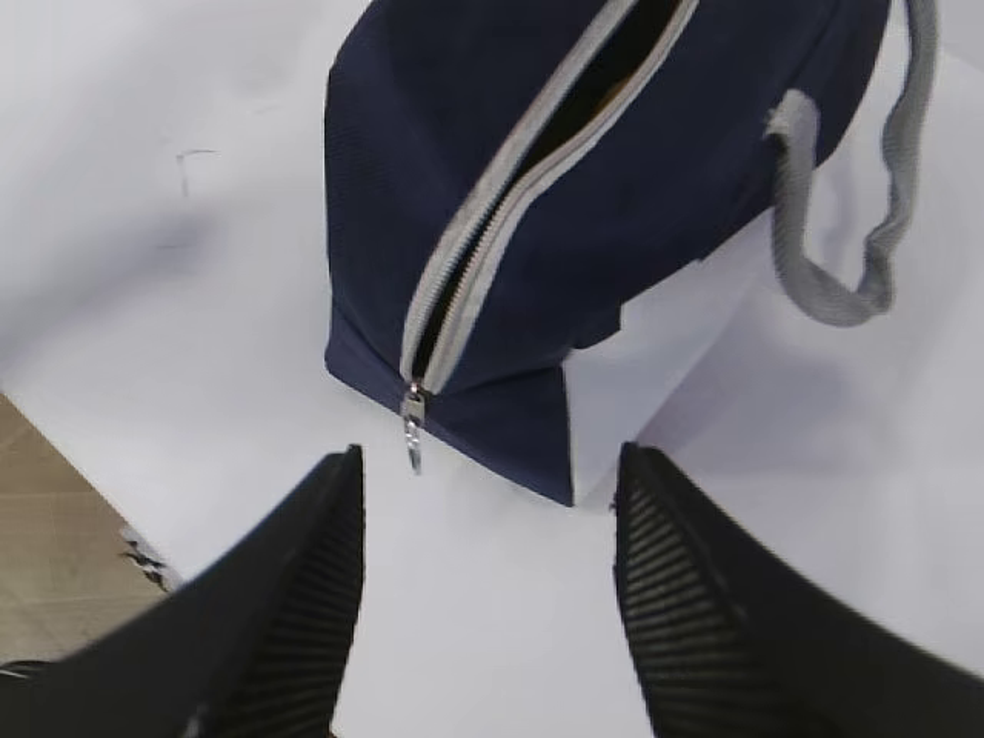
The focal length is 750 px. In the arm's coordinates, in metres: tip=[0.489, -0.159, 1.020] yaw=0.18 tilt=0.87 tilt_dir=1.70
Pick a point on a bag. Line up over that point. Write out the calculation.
Bag: pixel (538, 160)
Where the gripper would land: (446, 623)
Error right in the picture ≈ 0.019 m
Error up in the picture ≈ 0.106 m
Picture right, in the arm's axes = (cos(yaw), sin(yaw)) = (cos(0.18), sin(0.18)) = (0.984, 0.179)
Picture up, in the arm's axes = (-sin(yaw), cos(yaw)) = (-0.179, 0.984)
Move = error right · picture right + error up · picture up = 0.019 · (0.984, 0.179) + 0.106 · (-0.179, 0.984) = (0.000, 0.108) m
Target = tip + move = (0.489, -0.159) + (0.000, 0.108) = (0.489, -0.051) m
Distance to move = √(0.000² + 0.108²) = 0.108 m
Lined up before the move (within 0.02 m)? 0.108 ≥ 0.02, so no
